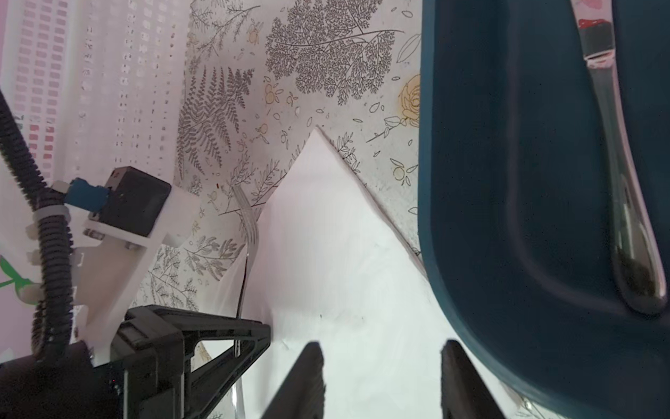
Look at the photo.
which is nearer, the spot at pixel (434, 417) or the dark blue tray at (485, 123) Answer: the dark blue tray at (485, 123)
What's the distance from my viewpoint to the white perforated basket at (97, 13)? Answer: ~11.7 inches
Determine whether the spot at pixel (248, 402) is positioned farther from the camera than the table knife at (611, 123). Answer: yes
What distance is there between the spot at pixel (496, 322) and the white perforated basket at (97, 13)? Answer: ~13.9 inches
Depth to the spot at pixel (338, 284), please. Answer: ~9.6 inches
How much more distant from the viewpoint is the spot at pixel (276, 377) than the spot at pixel (496, 322)? Answer: ~6.4 inches
does the spot at pixel (476, 166) exceed 2 inches in distance from the camera Answer: yes
